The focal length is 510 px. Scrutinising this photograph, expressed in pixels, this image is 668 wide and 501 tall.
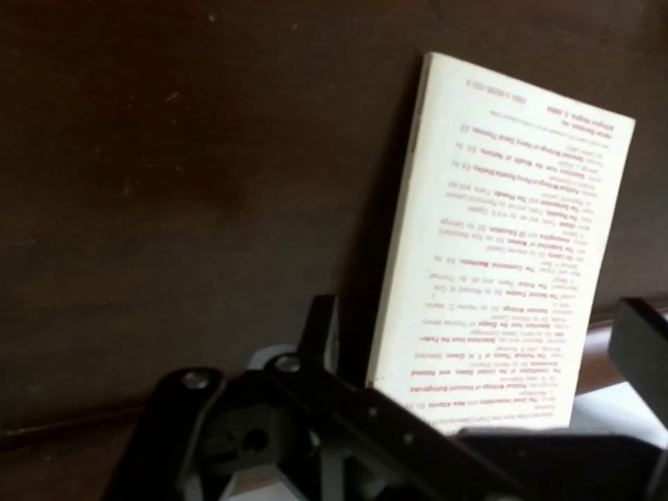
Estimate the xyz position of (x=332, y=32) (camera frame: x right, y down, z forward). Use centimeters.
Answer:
(0.0, -8.0, 18.8)

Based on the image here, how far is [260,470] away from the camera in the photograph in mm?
216

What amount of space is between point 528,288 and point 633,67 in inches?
4.92

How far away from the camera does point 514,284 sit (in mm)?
236

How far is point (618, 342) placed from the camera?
14.8 cm

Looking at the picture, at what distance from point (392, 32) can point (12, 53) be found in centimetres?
12.5

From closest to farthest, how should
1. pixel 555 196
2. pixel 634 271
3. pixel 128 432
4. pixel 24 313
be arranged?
pixel 24 313
pixel 128 432
pixel 555 196
pixel 634 271

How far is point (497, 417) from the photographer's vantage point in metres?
0.245

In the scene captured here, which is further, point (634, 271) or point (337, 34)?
point (634, 271)

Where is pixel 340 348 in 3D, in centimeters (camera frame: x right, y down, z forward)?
(0.3, 4.7, 24.4)

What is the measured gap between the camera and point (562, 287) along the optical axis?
0.815 ft

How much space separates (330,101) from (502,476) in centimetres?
15.7

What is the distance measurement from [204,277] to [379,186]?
0.081 meters

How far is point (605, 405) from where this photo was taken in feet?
1.405

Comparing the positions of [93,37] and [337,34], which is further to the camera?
[337,34]

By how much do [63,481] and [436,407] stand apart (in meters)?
0.149

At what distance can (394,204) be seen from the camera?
0.739 feet

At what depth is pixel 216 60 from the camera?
179 millimetres

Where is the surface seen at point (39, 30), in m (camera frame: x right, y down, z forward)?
(-0.087, -0.065, 0.160)

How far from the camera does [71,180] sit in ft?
0.581

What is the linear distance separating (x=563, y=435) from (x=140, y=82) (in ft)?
0.527

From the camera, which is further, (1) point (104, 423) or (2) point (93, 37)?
(1) point (104, 423)

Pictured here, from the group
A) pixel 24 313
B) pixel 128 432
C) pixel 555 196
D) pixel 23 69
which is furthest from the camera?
pixel 555 196
